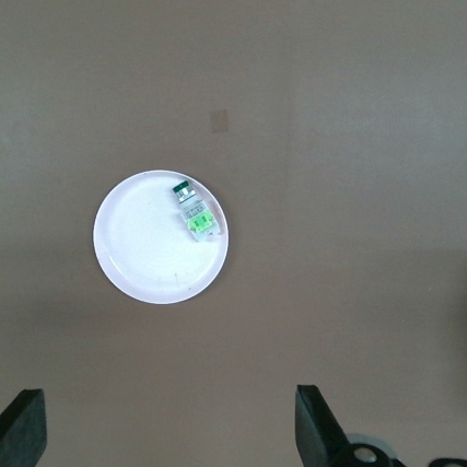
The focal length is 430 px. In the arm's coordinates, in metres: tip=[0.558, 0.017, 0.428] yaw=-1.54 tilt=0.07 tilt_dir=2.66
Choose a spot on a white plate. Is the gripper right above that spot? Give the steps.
White plate: at (149, 253)
Where the gripper would land: (202, 237)
Gap right in the picture ≈ -0.077 m
Gap up in the picture ≈ -0.025 m
Picture right, in the arm's axes = (cos(yaw), sin(yaw)) = (cos(-1.54), sin(-1.54)) = (0.031, -1.000)
Picture up, in the arm's axes = (-sin(yaw), cos(yaw)) = (1.000, 0.031)
Move = gap right × picture right + gap up × picture up = -0.077 × (0.031, -1.000) + (-0.025) × (1.000, 0.031) = (-0.027, 0.076) m
New position = tip + move = (0.558, 0.017) + (-0.027, 0.076) = (0.531, 0.093) m
Distance to move = √((-0.027)² + 0.076²) = 0.081 m
Lined up (within 0.02 m)? 0.081 ≥ 0.02, so no
